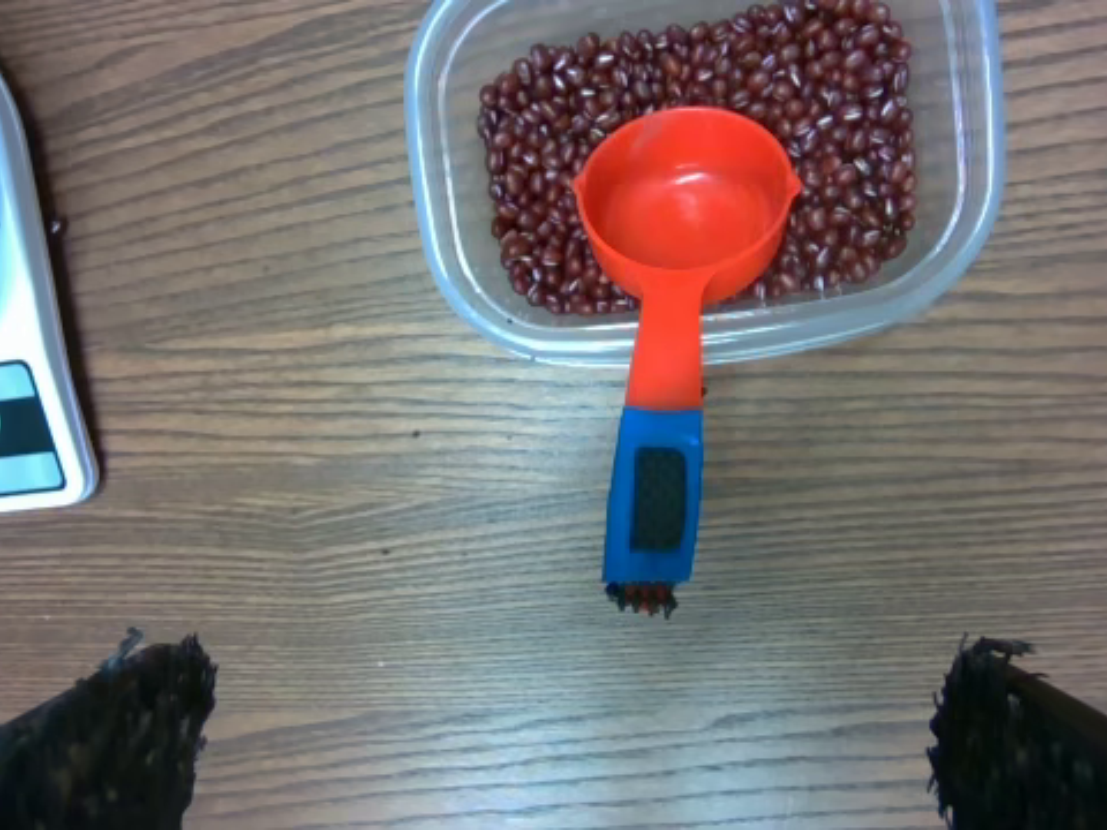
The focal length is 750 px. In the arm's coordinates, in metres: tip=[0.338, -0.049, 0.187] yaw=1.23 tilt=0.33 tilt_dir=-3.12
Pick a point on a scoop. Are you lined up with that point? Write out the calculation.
Scoop: pixel (688, 185)
Spot straight below the gripper: (629, 504)
Error right in the image ≈ 0.013 m
Error up in the image ≈ 0.091 m
Image right, in the arm's axes = (cos(yaw), sin(yaw)) = (cos(1.23), sin(1.23)) = (0.334, 0.942)
Image up, in the arm's axes = (-sin(yaw), cos(yaw)) = (-0.942, 0.334)
Move = error right · image right + error up · image up = 0.013 · (0.334, 0.942) + 0.091 · (-0.942, 0.334) = (-0.081, 0.043) m
Goal = tip + move = (0.338, -0.049) + (-0.081, 0.043) = (0.257, -0.006) m
Length of the move = √((-0.081)² + 0.043²) = 0.092 m
Lined up (within 0.02 m)? 0.092 ≥ 0.02, so no
